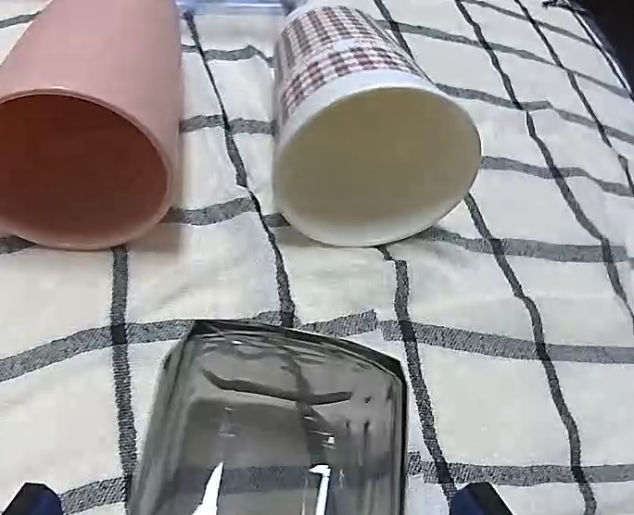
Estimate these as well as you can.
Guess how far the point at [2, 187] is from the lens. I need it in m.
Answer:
0.177 m.
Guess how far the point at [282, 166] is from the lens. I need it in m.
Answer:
0.187 m.
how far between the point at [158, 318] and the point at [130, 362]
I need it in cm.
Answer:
1.9 cm.
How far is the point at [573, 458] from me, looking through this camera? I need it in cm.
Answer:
19.3 cm.
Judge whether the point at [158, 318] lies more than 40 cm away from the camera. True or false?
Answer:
False.
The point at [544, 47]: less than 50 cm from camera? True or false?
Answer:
True.
